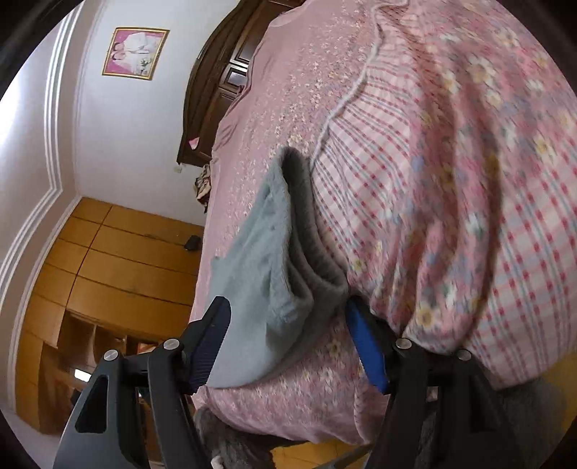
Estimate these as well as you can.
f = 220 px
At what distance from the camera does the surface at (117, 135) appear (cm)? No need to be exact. 213cm
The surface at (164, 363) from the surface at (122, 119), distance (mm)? 3323mm
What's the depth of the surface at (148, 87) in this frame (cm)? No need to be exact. 180cm
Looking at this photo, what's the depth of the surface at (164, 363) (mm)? 65mm
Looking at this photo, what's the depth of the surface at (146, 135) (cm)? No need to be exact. 226cm
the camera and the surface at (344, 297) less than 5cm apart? no
